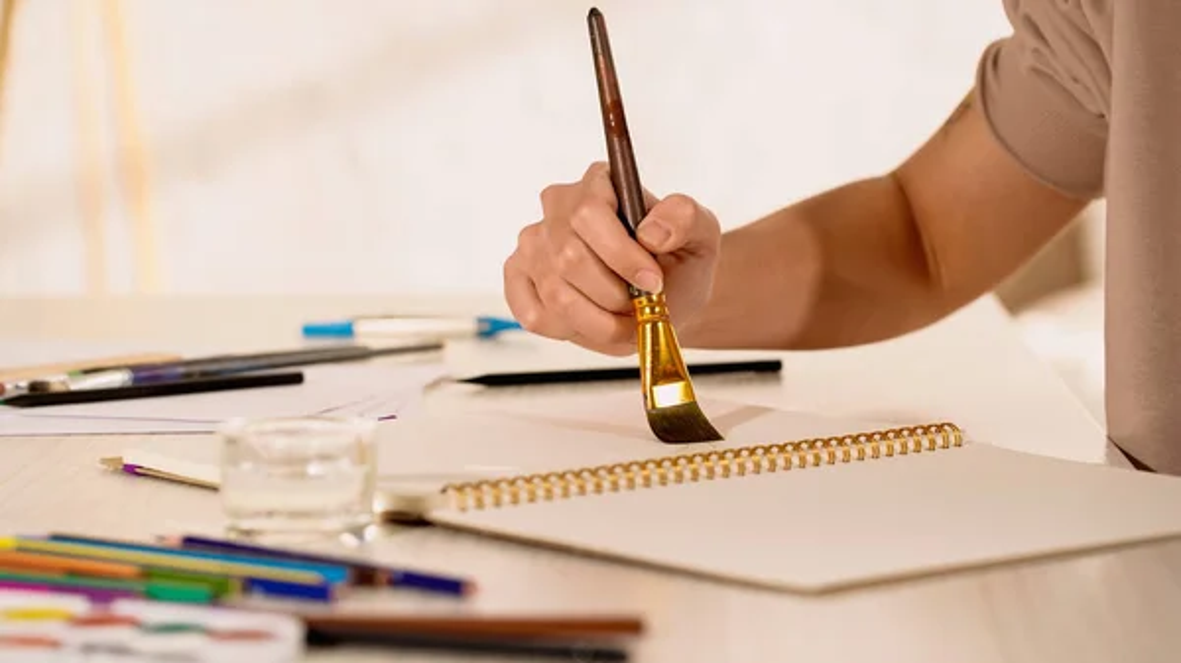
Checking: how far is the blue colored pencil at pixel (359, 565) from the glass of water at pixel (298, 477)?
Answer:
Approx. 8.7cm.
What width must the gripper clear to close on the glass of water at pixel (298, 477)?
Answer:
Approx. 6.3cm.
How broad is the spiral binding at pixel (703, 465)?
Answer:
Approx. 1.2cm.
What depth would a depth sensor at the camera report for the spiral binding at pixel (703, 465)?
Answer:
Approx. 113.2cm.
